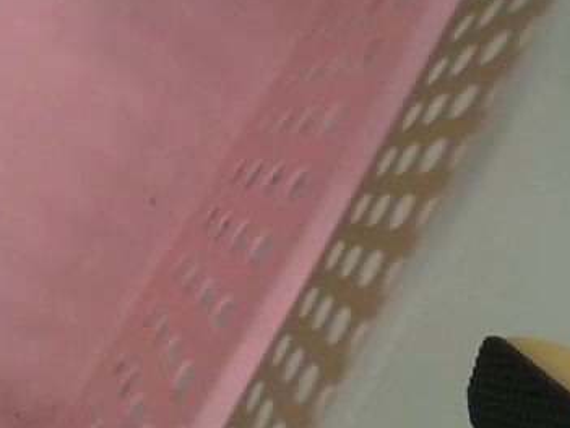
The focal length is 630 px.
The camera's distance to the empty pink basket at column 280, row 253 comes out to 114 millimeters.
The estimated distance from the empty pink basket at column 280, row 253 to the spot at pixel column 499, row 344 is 38 millimeters.
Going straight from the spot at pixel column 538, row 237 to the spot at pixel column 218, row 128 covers 108 millimeters.
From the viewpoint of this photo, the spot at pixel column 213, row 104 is 191 millimeters away.
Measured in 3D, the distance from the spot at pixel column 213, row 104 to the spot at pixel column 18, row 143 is 60 millimeters.
